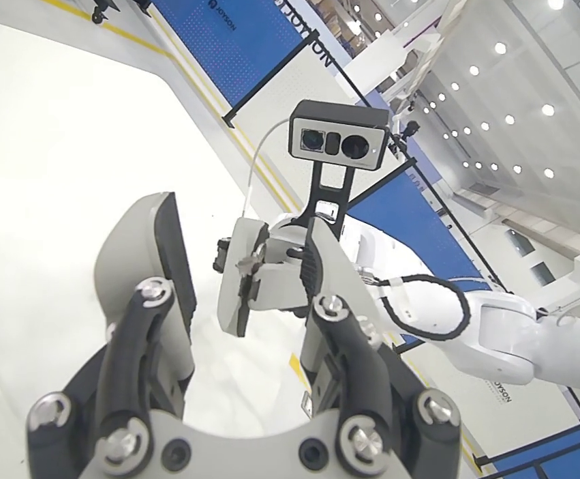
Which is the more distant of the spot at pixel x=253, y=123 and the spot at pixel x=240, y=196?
spot at pixel x=253, y=123
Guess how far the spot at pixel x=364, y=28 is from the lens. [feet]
20.3
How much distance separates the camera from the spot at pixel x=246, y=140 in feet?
10.7
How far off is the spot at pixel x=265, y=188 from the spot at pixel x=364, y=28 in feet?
16.4
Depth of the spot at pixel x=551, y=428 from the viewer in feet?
11.0
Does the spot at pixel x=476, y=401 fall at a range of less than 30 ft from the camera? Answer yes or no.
yes
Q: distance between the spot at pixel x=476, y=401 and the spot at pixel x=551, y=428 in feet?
2.4
